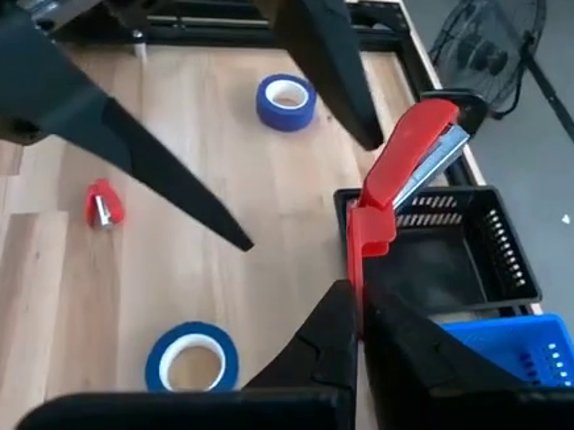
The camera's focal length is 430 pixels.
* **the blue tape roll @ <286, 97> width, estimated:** 2.4 inches
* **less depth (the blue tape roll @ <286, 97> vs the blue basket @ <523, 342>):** the blue basket
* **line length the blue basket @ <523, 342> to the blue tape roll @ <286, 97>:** 12.9 inches
